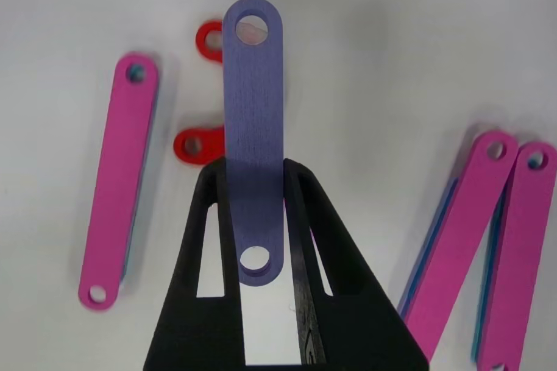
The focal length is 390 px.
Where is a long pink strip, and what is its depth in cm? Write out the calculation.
Location: (485, 174)
Edges: (438, 234), (477, 250)
Apparent size = √((477 - 438)² + (250 - 234)²) = 42 px
True size ≈ 2.1 cm
Depth = focal length · true size / apparent size = 390 · 2.1 / 42 = 19.5 cm
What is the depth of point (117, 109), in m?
0.185
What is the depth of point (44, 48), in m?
0.192
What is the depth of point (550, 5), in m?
0.181
